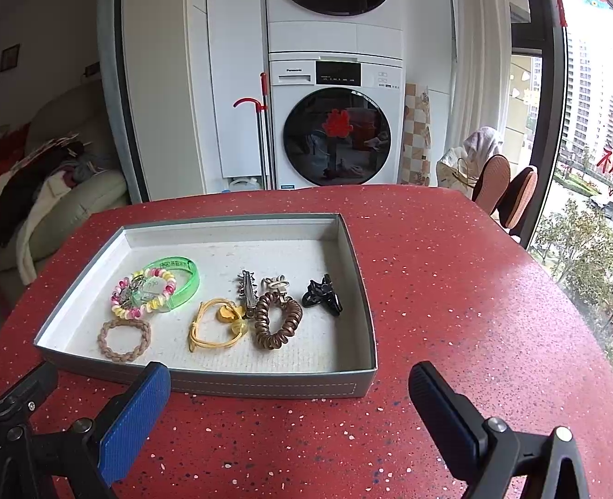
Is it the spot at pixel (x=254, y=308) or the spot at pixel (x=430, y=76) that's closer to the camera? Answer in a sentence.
Weighing the spot at pixel (x=254, y=308) against the spot at pixel (x=430, y=76) for camera distance, the nearer is the spot at pixel (x=254, y=308).
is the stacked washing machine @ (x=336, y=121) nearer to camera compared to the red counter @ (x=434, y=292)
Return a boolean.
False
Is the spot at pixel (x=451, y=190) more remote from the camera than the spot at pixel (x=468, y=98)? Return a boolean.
False
